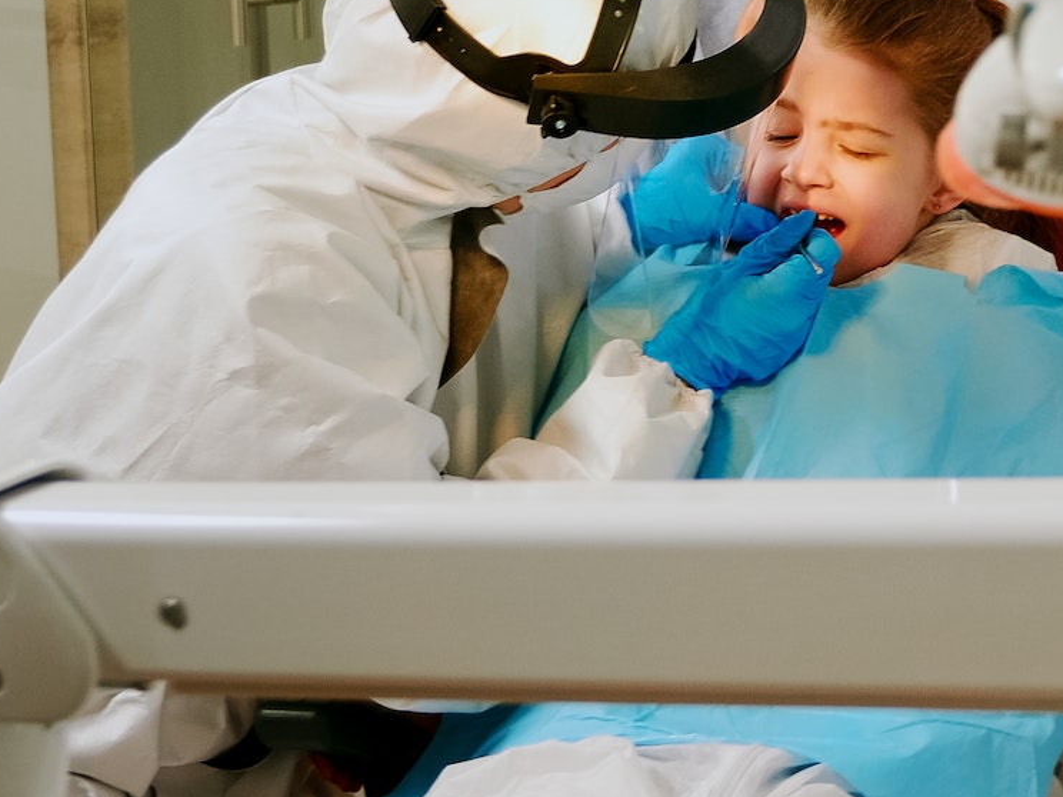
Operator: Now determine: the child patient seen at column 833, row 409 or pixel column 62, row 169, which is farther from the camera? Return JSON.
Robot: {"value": "pixel column 62, row 169"}
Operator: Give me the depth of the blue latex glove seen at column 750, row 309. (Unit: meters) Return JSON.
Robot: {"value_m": 2.25}
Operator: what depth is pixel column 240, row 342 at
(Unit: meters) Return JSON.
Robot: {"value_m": 2.06}
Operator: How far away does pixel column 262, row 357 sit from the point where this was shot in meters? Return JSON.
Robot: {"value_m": 2.06}
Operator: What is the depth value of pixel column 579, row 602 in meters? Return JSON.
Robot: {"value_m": 1.38}
